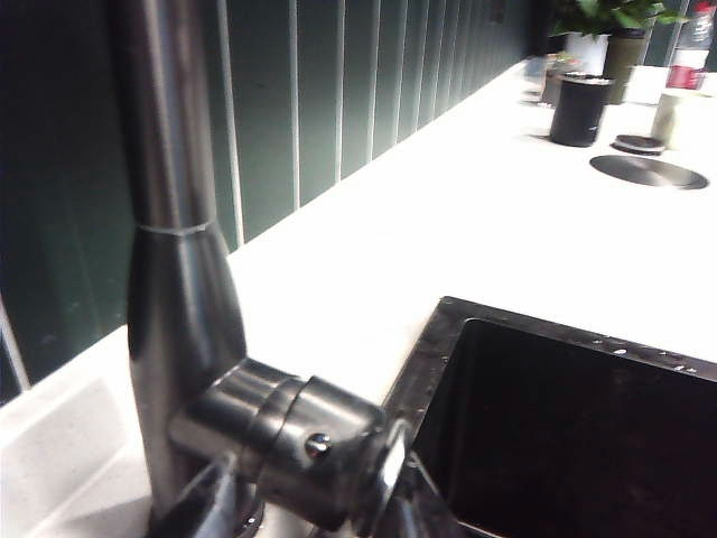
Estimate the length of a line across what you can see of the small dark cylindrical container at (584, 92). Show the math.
Real span ≈ 7.1 cm
Edge pixels: (557, 106), (601, 114)
Span in the image = √((601 - 557)² + (114 - 106)²) = 45 px
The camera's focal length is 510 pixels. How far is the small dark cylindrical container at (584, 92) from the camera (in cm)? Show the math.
Distance = focal length · real span / span in the image = 510 · 7.1 / 45 = 80.5 cm
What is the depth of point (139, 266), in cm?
16.0
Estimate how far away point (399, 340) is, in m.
0.360
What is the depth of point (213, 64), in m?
0.276
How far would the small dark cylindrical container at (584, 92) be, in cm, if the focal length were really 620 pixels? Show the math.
Distance = focal length · real span / span in the image = 620 · 7.1 / 45 = 97.8 cm
